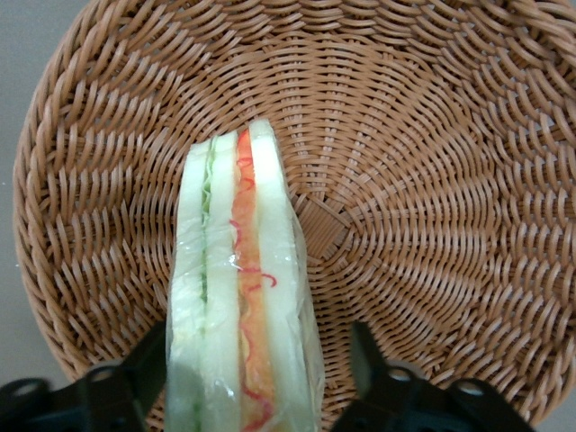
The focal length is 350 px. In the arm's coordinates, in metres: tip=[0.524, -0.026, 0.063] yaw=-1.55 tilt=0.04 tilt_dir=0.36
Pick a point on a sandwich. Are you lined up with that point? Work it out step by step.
Sandwich: pixel (238, 306)
Going straight down, the gripper lands at: (264, 332)
Error right in the picture ≈ -0.006 m
Error up in the picture ≈ 0.026 m
Picture right, in the arm's axes = (cos(yaw), sin(yaw)) = (cos(-1.55), sin(-1.55)) = (0.021, -1.000)
Picture up, in the arm's axes = (-sin(yaw), cos(yaw)) = (1.000, 0.021)
Move = error right × picture right + error up × picture up = -0.006 × (0.021, -1.000) + 0.026 × (1.000, 0.021) = (0.026, 0.007) m
Target = tip + move = (0.524, -0.026) + (0.026, 0.007) = (0.550, -0.019) m
Distance to move = √(0.026² + 0.007²) = 0.027 m
Lined up (within 0.02 m)? 0.027 ≥ 0.02, so no
